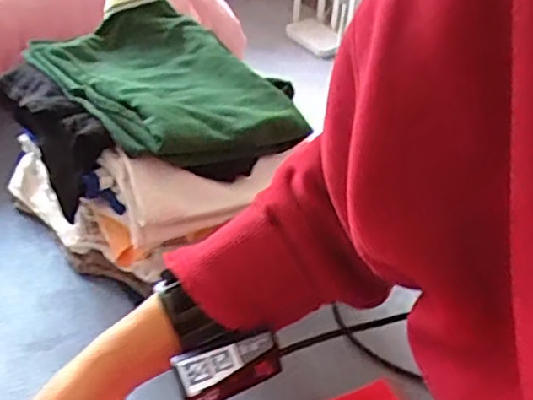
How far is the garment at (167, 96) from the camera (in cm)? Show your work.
Edges: (24, 52), (311, 131)
True size ≈ 27.3 cm
Size in pixels = √((311 − 24)² + (131 − 52)²) = 298 px
Focal length ≈ 640 px
Depth = focal length × true size ÷ size in pixels = 640 × 27.3 ÷ 298 = 58.6 cm
